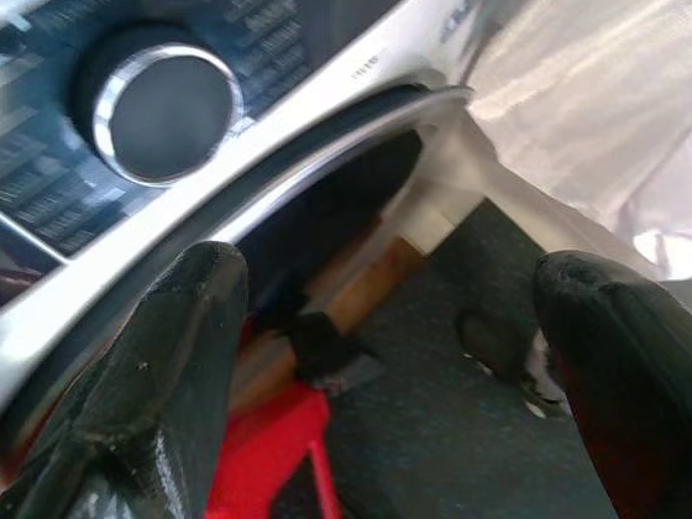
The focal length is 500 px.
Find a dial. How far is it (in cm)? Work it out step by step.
Position in the image: (168, 111)
Opposite edges: (102, 42), (206, 161)
Apparent span = √((206 − 102)² + (161 − 42)²) = 158 px
Actual span ≈ 4.9 cm
Distance from the camera = focal length × actual span / apparent span = 500 × 4.9 / 158 = 15.5 cm
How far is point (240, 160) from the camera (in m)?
0.23
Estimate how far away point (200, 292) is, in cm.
7.4
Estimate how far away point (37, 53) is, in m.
0.13
